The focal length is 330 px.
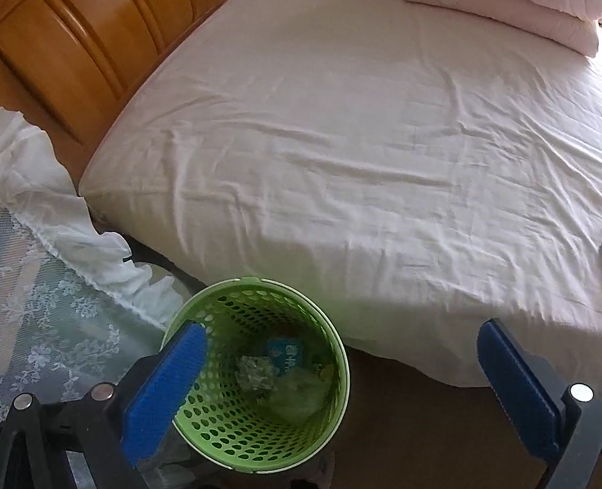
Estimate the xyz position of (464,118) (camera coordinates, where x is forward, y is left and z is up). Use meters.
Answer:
(0.539, -0.307, 0.240)

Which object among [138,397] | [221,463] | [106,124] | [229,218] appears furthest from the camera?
[106,124]

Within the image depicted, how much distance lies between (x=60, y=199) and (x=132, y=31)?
645mm

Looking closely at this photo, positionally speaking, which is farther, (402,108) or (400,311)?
(402,108)

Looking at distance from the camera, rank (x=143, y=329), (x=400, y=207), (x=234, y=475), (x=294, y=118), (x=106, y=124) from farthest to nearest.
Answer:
(x=234, y=475) > (x=106, y=124) > (x=294, y=118) > (x=400, y=207) > (x=143, y=329)

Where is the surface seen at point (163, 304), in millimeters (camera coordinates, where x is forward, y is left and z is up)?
(462, 209, -90)

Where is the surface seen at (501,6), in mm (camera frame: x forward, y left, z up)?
(608, -538, 669)

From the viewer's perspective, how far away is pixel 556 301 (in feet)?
1.211

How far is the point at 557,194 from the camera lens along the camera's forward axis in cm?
44.7

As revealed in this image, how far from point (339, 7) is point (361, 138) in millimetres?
532

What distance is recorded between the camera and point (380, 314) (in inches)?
17.33

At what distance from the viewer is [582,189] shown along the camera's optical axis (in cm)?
44.1

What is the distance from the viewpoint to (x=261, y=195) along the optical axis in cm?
53.4

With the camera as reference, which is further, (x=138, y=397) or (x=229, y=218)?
(x=229, y=218)

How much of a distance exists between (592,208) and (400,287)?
0.411 metres

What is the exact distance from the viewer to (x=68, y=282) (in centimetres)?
30.5

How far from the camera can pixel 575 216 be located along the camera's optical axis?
0.424m

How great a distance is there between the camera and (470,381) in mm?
475

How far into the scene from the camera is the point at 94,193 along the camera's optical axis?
0.626 meters

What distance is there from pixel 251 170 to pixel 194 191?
11.0 centimetres

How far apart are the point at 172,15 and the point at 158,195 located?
58.8 cm

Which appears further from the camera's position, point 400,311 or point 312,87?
point 312,87

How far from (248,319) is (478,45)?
2.745 feet
